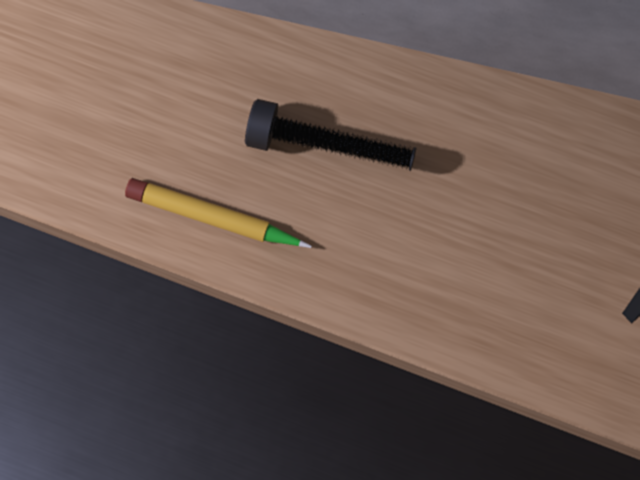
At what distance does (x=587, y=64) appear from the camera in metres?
1.18

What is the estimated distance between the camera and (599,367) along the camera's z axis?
117.8 cm

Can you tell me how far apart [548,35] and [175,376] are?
946 millimetres

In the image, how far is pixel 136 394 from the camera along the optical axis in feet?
6.60

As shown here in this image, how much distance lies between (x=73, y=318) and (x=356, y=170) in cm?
87.8

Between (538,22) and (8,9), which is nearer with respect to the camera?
(538,22)

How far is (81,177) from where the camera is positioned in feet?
3.97

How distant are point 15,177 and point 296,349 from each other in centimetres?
84.5

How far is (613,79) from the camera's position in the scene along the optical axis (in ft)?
3.93

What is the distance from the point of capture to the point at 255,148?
120.2 centimetres

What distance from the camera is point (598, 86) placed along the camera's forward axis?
1215 mm

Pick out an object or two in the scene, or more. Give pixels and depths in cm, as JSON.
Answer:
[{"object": "bolt", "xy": [307, 136], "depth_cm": 119.5}]

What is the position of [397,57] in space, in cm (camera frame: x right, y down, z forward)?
(4.9, -11.5, 122.9)

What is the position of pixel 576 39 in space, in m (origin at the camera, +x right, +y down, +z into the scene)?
(0.152, -0.118, 1.149)

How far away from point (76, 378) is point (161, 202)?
854mm

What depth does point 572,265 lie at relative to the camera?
1.19 metres

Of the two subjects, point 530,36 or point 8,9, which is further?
point 8,9
